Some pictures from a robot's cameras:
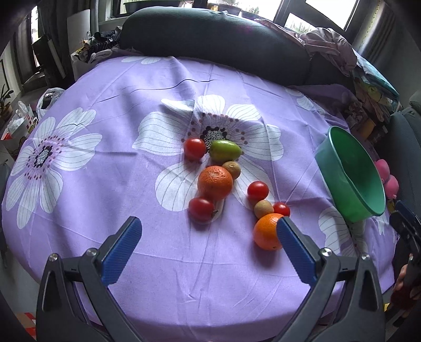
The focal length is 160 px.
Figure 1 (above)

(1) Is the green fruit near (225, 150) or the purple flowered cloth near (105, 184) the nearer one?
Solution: purple flowered cloth
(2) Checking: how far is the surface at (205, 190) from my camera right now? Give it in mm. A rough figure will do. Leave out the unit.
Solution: 180
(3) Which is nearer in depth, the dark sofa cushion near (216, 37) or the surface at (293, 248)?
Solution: surface at (293, 248)
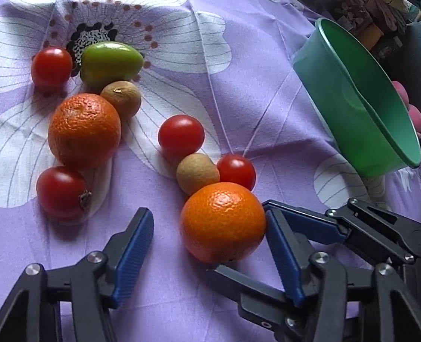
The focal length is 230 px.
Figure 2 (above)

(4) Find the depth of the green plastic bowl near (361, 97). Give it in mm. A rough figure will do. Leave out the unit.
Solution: 139
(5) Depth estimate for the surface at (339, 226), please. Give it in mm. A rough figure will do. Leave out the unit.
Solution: 122
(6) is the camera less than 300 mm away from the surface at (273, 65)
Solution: Yes.
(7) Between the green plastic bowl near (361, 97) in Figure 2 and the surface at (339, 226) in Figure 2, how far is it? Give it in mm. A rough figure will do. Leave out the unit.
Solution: 98
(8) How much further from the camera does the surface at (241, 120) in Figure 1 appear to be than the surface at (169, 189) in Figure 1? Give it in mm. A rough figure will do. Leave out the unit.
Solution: 72
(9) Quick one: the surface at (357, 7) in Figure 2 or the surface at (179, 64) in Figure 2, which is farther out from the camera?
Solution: surface at (357, 7) in Figure 2
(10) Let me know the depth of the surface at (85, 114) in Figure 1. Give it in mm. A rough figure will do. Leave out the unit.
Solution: 228
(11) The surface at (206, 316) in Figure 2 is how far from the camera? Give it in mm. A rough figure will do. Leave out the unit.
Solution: 102
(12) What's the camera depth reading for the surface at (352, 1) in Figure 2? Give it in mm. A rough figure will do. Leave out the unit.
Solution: 401
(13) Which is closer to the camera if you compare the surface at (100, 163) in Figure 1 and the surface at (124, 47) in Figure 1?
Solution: surface at (100, 163) in Figure 1
